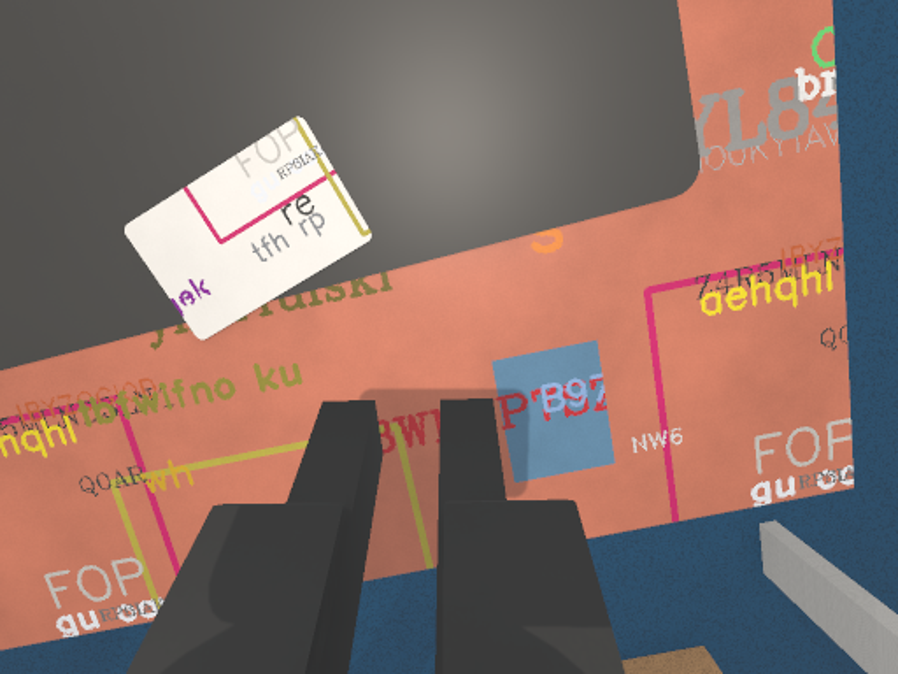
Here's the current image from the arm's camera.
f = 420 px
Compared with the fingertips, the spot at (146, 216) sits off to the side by 11 cm left.
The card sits 12 cm from the gripper's fingertips.
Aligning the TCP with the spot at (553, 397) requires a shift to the right.
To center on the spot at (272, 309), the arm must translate left.
